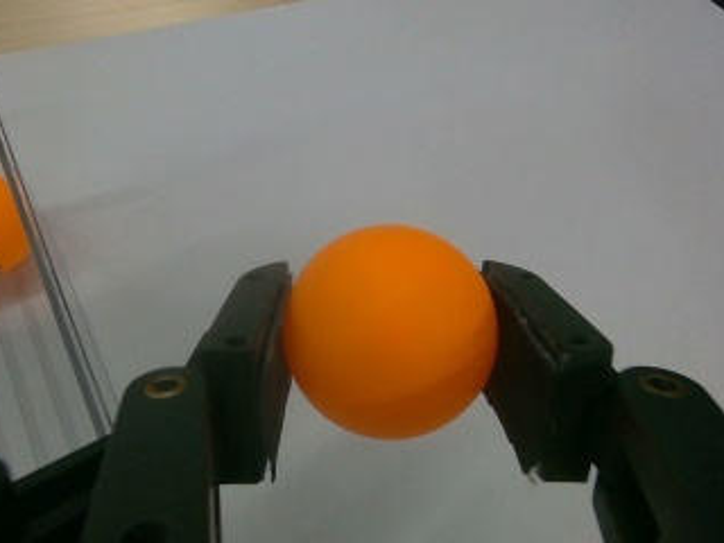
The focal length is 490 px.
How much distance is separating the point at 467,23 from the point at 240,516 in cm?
35.0

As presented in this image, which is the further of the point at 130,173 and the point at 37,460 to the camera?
the point at 130,173

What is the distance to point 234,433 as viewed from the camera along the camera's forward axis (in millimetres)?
72

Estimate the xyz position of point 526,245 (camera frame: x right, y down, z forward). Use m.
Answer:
(0.086, -0.014, 0.262)

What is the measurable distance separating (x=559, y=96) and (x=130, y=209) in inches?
11.21

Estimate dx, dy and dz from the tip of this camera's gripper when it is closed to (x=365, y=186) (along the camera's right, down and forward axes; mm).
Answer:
(-2, -52, 144)

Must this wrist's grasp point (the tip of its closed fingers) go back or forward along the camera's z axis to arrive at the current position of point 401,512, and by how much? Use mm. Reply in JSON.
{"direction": "forward", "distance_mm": 66}

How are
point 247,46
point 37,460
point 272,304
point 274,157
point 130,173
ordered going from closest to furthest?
1. point 272,304
2. point 37,460
3. point 130,173
4. point 274,157
5. point 247,46

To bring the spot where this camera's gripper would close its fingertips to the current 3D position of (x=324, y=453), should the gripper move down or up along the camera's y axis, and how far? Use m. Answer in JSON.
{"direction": "down", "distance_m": 0.061}

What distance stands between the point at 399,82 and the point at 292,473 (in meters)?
0.24

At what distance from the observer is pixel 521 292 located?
84 mm

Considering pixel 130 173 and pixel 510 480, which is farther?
pixel 130 173

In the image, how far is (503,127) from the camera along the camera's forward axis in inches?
12.15

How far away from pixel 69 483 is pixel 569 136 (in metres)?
0.33

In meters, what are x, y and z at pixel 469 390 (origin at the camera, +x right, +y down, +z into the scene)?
(0.017, 0.019, 0.078)

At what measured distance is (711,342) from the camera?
0.26 m

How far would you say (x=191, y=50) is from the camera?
0.28 meters

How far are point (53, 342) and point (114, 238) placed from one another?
51mm

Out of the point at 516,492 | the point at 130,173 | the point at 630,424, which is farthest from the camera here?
the point at 130,173

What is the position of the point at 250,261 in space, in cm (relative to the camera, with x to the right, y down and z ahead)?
(-5.1, -0.5, 21.9)

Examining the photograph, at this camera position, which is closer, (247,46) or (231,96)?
(231,96)

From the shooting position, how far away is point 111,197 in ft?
0.72

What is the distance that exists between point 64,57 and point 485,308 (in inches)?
11.09

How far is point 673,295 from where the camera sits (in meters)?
0.27

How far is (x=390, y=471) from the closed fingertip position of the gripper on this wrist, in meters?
0.10

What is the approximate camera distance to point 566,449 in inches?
2.89

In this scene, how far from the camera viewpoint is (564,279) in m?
0.26
